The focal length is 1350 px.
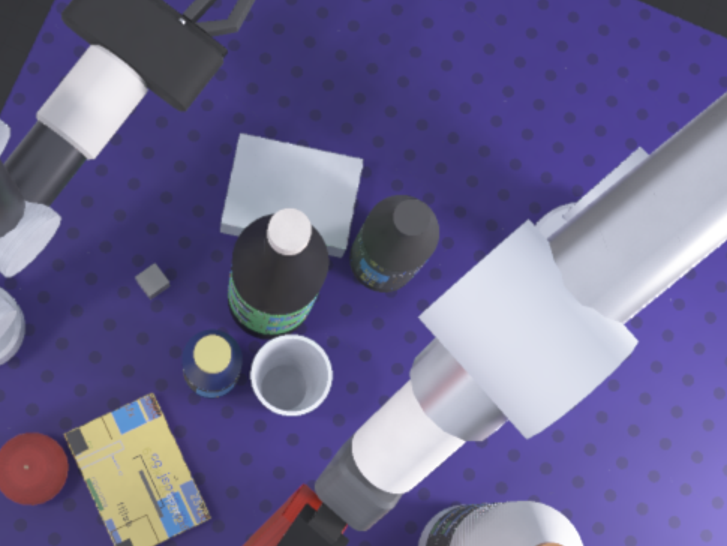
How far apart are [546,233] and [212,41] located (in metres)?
0.42

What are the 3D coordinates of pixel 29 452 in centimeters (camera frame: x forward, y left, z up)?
(113.5, 28.3, -15.1)

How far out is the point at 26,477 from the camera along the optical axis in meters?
1.13

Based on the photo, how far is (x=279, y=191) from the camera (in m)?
1.22

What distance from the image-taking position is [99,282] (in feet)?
4.01

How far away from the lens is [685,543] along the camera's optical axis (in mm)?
1243

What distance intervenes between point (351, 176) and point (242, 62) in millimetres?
159

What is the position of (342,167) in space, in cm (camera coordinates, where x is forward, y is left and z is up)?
(122.9, 1.9, 9.6)

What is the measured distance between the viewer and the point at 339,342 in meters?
1.24

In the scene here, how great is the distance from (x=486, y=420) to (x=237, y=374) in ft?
1.34

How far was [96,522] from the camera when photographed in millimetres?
1185

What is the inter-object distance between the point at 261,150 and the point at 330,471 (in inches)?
17.97

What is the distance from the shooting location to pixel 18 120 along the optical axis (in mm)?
1242

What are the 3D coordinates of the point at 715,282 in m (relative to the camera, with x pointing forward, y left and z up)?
(1.292, -0.335, -0.009)

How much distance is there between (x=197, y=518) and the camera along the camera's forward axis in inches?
46.20

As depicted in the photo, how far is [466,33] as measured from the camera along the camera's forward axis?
1.31 m
